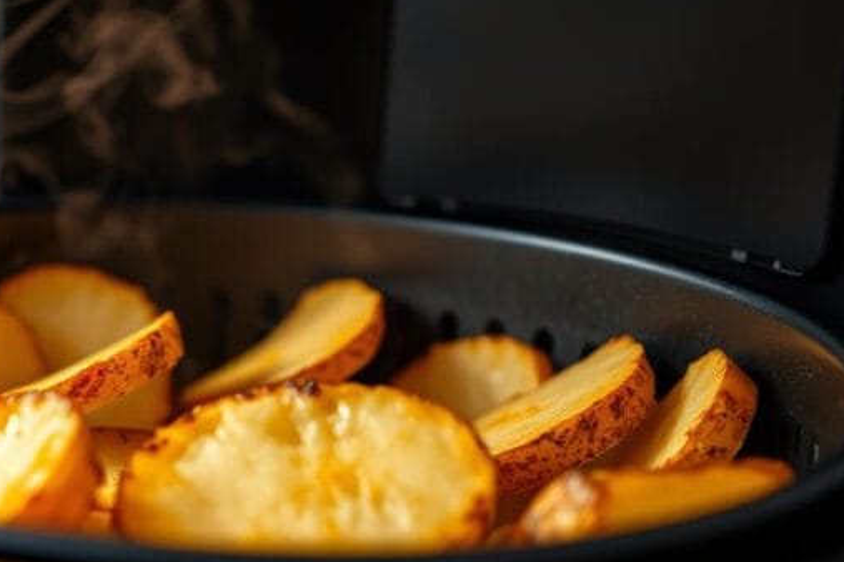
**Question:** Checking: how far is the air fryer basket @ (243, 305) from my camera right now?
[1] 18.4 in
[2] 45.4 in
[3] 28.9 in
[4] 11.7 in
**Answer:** [1]

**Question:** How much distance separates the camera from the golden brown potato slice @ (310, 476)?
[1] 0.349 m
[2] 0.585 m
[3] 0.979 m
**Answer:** [1]

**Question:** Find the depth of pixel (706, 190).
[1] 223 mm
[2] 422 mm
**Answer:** [2]

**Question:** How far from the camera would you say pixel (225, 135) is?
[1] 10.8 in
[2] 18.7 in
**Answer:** [2]

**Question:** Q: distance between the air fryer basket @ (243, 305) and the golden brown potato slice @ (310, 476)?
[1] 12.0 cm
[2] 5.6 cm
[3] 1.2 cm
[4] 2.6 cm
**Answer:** [1]

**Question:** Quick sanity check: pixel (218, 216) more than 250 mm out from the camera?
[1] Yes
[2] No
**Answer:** [1]

